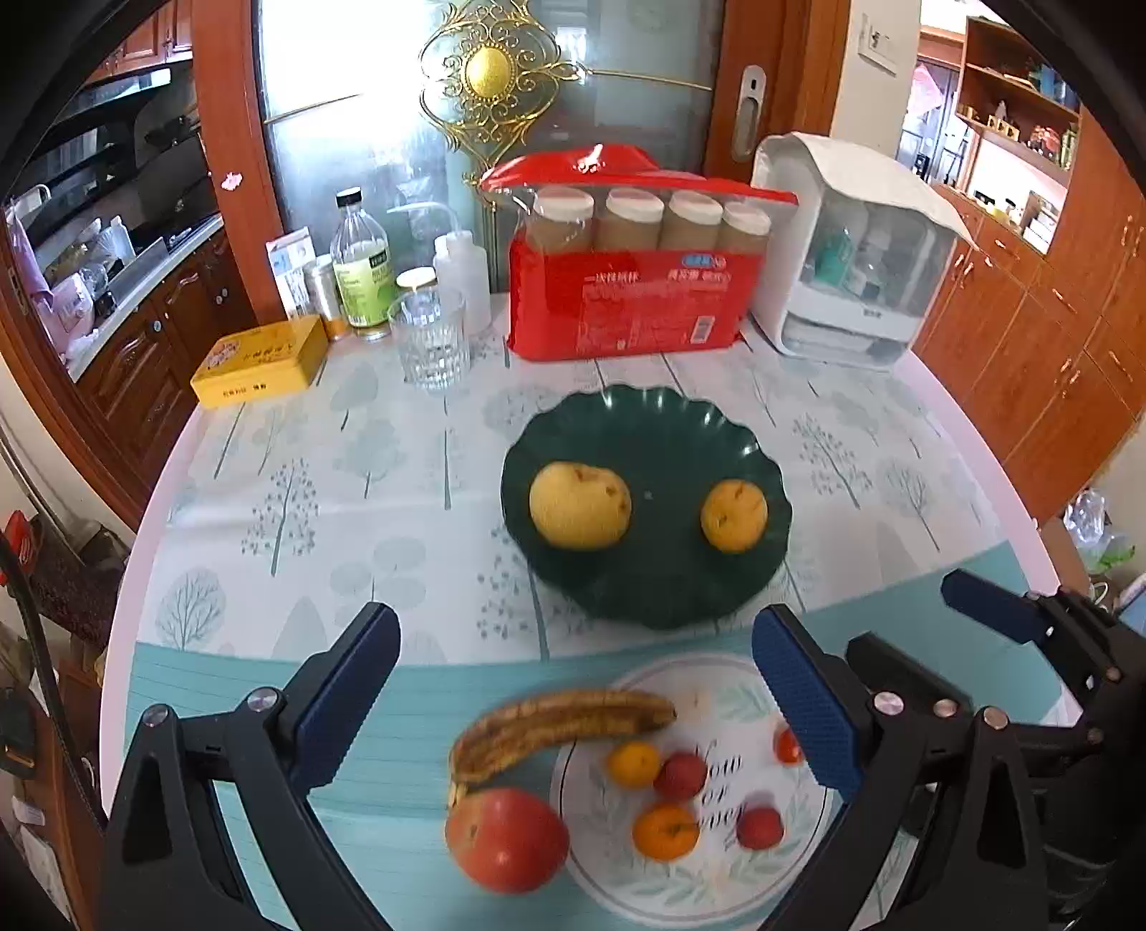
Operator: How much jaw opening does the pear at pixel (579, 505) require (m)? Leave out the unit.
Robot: 0.071
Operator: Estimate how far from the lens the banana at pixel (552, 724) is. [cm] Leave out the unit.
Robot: 23.1
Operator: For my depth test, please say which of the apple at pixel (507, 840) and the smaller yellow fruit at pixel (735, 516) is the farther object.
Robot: smaller yellow fruit
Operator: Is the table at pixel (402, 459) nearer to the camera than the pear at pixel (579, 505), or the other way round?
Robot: pear
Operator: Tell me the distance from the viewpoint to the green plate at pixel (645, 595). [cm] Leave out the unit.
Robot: 30.6
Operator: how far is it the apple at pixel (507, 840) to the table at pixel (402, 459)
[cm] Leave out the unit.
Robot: 32.6
